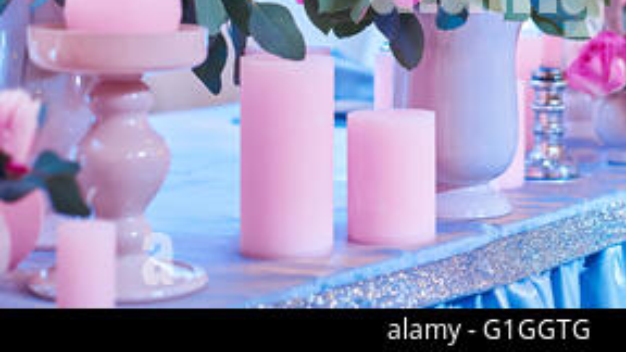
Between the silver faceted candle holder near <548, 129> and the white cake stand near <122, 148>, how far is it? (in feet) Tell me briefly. I get 2 feet.
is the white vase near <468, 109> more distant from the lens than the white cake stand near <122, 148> Yes.
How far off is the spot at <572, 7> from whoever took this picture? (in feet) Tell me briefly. About 6 feet from the camera.
